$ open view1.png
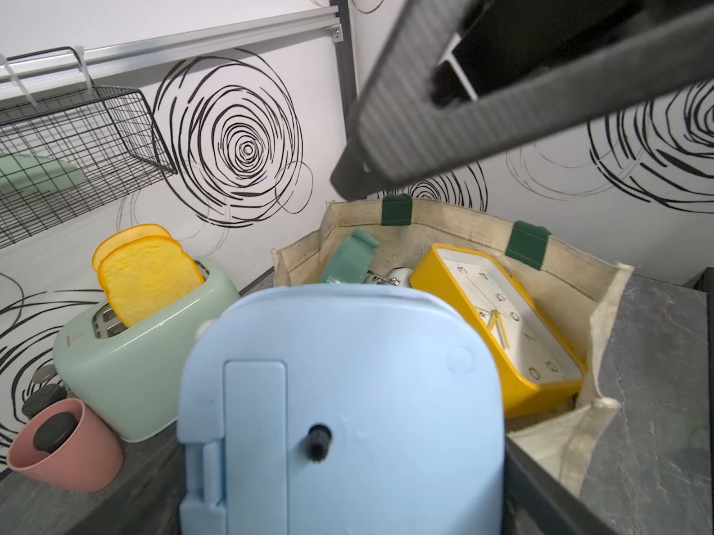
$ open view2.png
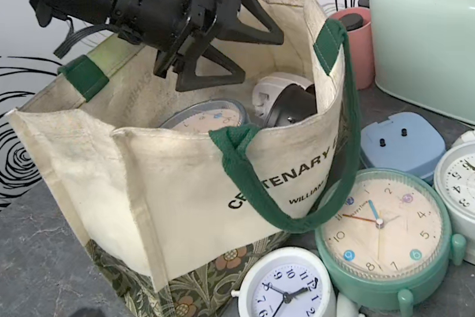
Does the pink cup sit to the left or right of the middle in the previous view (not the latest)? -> left
